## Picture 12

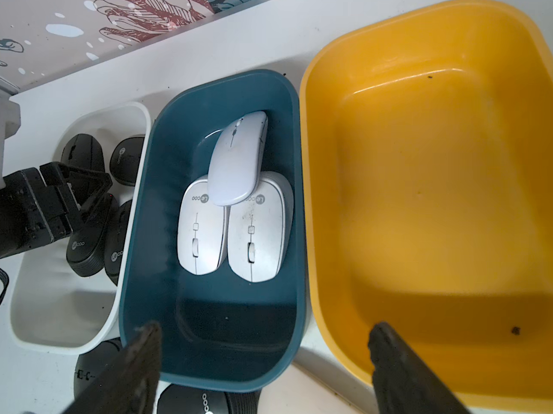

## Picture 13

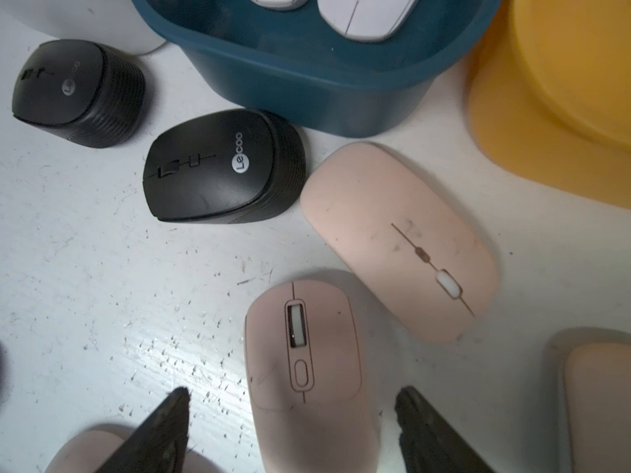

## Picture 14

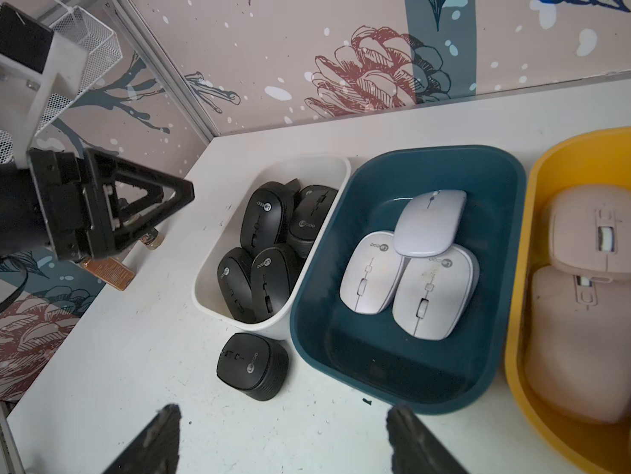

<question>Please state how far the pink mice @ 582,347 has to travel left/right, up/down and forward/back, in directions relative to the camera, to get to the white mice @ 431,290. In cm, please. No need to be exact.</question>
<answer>left 7 cm, then up 3 cm, then forward 7 cm</answer>
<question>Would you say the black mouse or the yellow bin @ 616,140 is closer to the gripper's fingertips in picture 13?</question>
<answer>the black mouse</answer>
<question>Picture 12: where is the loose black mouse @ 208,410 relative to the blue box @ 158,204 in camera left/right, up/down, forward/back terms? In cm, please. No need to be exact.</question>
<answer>right 7 cm, then down 14 cm, then back 7 cm</answer>
